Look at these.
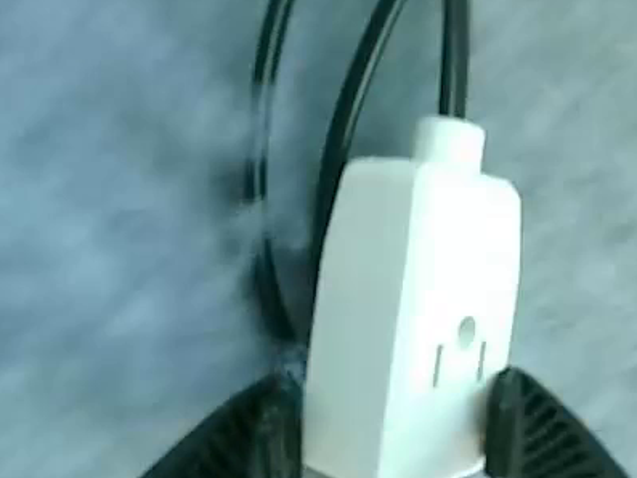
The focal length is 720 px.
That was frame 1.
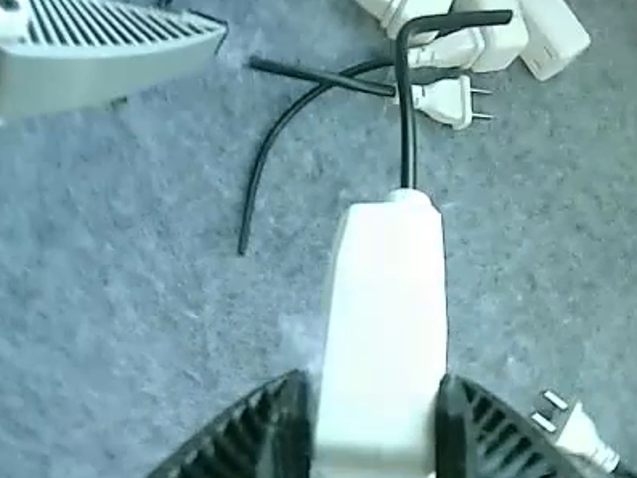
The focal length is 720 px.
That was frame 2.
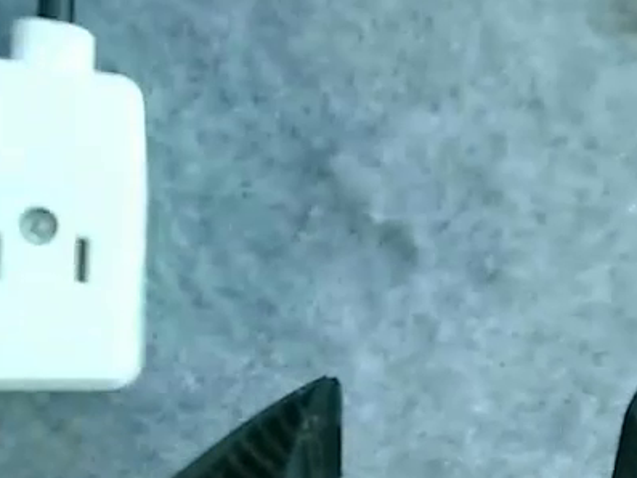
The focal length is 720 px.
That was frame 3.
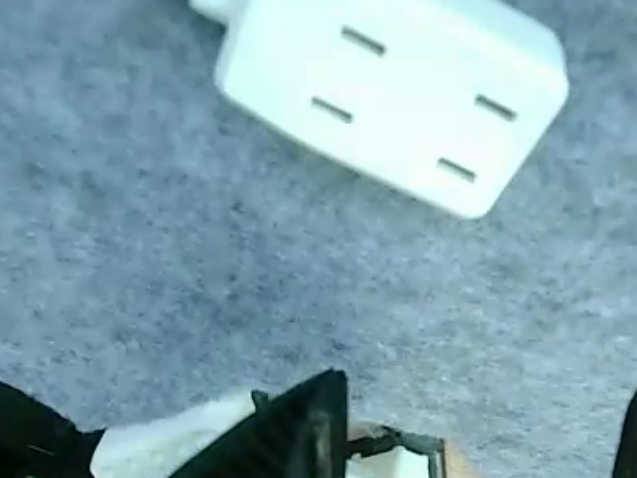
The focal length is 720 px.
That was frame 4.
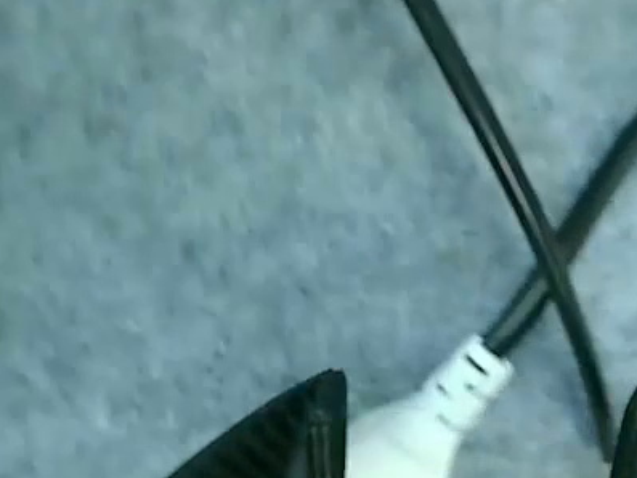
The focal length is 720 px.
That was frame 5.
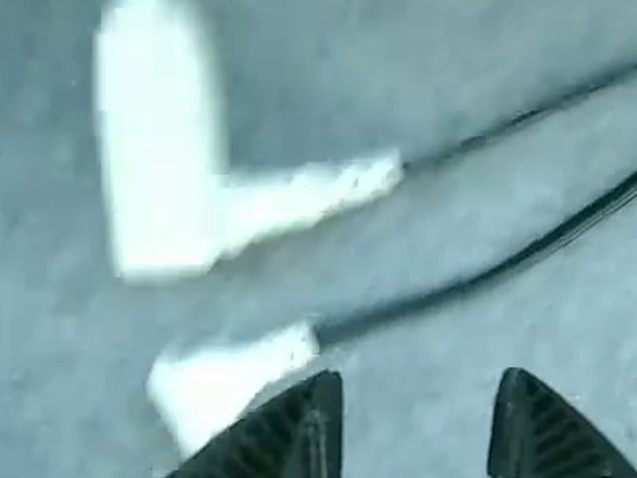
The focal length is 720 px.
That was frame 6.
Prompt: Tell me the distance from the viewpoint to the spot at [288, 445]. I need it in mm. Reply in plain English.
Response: Depth: 107 millimetres.

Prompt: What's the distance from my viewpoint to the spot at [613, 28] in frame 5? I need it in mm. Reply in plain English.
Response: The depth is 102 millimetres.

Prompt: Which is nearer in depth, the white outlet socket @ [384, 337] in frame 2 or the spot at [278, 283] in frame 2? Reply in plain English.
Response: The white outlet socket @ [384, 337] in frame 2, it seems.

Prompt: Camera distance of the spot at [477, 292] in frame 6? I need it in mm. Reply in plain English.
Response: Roughly 174 millimetres from the viewpoint.

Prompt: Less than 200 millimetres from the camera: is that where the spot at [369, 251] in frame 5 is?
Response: yes

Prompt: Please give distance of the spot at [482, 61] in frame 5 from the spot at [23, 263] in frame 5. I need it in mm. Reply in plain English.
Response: They're about 82 millimetres apart.

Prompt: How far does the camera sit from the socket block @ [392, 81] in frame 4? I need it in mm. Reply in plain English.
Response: Its depth is about 105 millimetres.

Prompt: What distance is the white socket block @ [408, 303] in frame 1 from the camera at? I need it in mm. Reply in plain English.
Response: Its depth is about 110 millimetres.

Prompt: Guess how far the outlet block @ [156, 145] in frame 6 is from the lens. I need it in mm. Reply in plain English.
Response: Its depth is about 142 millimetres.

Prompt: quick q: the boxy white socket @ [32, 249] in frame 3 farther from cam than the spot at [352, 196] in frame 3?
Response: no

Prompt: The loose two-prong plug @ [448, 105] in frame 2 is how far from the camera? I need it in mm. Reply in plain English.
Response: Somewhere near 335 millimetres.

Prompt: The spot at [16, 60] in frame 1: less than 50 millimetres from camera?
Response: no

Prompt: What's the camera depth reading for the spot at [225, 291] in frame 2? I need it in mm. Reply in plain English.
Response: It's roughly 303 millimetres from the lens.

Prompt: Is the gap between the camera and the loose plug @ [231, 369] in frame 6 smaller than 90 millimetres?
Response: no

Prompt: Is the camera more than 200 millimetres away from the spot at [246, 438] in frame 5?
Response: no

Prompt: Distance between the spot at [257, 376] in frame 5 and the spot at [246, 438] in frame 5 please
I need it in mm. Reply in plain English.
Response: My estimate is 22 millimetres.

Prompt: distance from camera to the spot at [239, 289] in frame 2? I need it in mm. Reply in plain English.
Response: It's 304 millimetres away.

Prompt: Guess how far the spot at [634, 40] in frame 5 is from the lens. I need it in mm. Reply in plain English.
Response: It's about 102 millimetres away.

